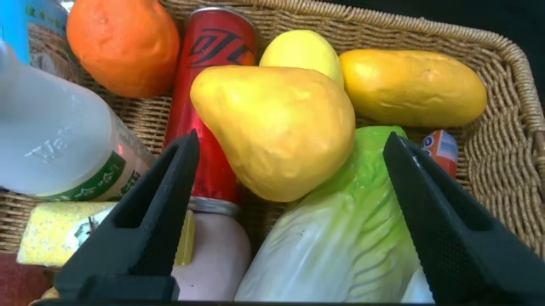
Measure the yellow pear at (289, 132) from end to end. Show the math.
Actual span ~ 6.8 cm
Opposite edges: (249, 66), (320, 182)
Span in pixels = sqrt((320 - 249)**2 + (182 - 66)**2) = 136 px
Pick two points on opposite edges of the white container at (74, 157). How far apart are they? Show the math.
Actual span ~ 4.7 cm
Opposite edges: (24, 193), (84, 88)
Span in pixels = sqrt((84 - 24)**2 + (193 - 88)**2) = 121 px
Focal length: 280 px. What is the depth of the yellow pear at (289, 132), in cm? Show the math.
Distance = focal length * actual span / span in pixels = 280 * 6.8 / 136 = 14.0 cm
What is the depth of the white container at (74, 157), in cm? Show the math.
Distance = focal length * actual span / span in pixels = 280 * 4.7 / 121 = 10.9 cm
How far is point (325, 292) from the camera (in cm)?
12.4
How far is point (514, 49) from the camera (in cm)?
20.8
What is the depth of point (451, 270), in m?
0.08
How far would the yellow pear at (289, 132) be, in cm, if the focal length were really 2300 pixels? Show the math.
Distance = focal length * actual span / span in pixels = 2300 * 6.8 / 136 = 115.0 cm
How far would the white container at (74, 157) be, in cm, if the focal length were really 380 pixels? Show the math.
Distance = focal length * actual span / span in pixels = 380 * 4.7 / 121 = 14.8 cm
